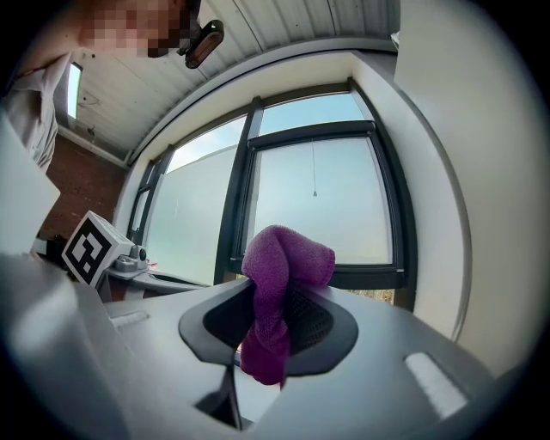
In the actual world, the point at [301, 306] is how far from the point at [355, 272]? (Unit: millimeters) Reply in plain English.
I get 551 millimetres.
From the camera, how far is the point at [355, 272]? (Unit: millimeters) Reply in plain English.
I'd say 476 millimetres.
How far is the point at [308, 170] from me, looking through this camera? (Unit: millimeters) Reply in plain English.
The depth is 707 millimetres.
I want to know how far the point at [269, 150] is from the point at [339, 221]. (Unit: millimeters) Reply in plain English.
approx 647 millimetres
